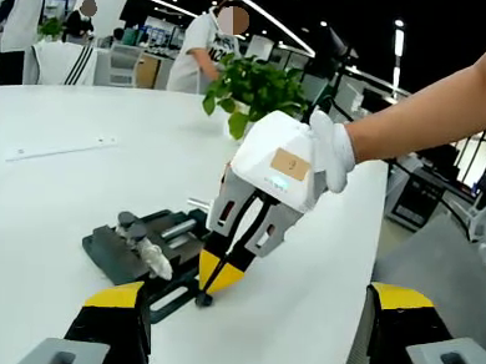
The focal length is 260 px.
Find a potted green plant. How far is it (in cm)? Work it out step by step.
Location: (251, 90)
Opposite edges: (208, 89), (301, 113)
Size in the image = √((301 - 208)² + (113 - 89)²) = 96 px
Real size ≈ 31.2 cm
Depth = focal length × real size / size in the image = 260 × 31.2 / 96 = 84.5 cm
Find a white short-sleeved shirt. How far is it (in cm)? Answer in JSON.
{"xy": [203, 34], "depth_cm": 148.6}
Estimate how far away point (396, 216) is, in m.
2.609
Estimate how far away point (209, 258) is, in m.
0.246
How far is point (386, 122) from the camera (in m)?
0.264
